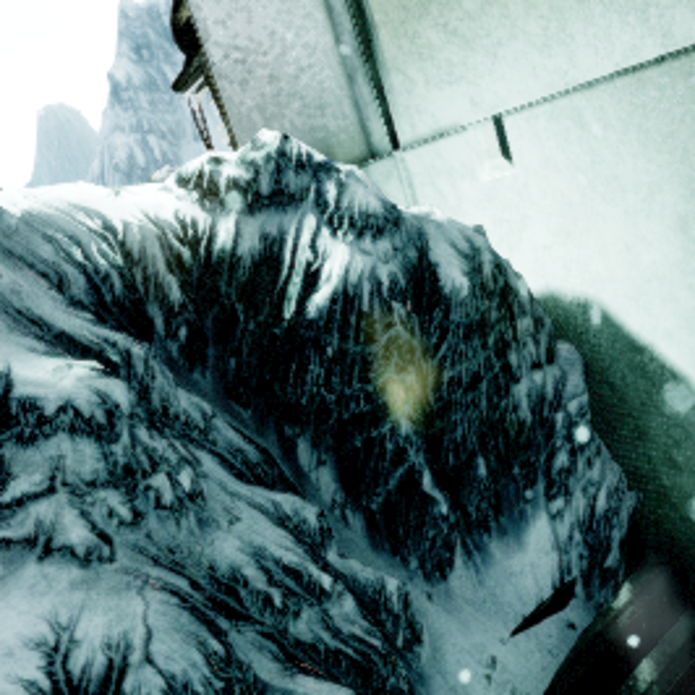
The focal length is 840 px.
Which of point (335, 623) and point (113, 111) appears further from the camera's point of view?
point (113, 111)

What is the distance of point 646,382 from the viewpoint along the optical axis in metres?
2.47

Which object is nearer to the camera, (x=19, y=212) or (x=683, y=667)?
(x=19, y=212)

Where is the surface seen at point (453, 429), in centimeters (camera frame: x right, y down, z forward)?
(29, 23, 225)

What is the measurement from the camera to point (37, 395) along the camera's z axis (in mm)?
1470

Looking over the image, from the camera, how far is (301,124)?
3701 millimetres

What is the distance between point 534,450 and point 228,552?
114 centimetres

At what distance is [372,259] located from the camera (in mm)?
2077

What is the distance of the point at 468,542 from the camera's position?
227 centimetres

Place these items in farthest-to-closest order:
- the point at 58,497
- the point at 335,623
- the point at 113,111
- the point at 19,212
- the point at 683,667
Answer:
the point at 113,111, the point at 683,667, the point at 19,212, the point at 335,623, the point at 58,497

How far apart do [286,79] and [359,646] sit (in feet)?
8.57

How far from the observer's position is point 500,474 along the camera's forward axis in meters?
2.40

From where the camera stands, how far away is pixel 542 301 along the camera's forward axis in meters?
2.69

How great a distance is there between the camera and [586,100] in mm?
2370

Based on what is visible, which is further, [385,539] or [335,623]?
[385,539]

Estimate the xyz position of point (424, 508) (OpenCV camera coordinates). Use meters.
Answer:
(0.20, 0.42, 2.15)

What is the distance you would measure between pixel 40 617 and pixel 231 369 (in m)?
0.78

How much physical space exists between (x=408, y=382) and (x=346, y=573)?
20.4 inches

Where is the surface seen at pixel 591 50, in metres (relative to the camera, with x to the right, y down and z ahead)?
(0.67, -0.79, 2.32)

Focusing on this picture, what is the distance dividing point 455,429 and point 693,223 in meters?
0.86

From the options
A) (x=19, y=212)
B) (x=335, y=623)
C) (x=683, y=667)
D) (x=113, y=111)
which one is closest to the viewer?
(x=335, y=623)

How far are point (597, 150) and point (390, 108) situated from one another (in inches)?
31.5

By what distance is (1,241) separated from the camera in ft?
5.81
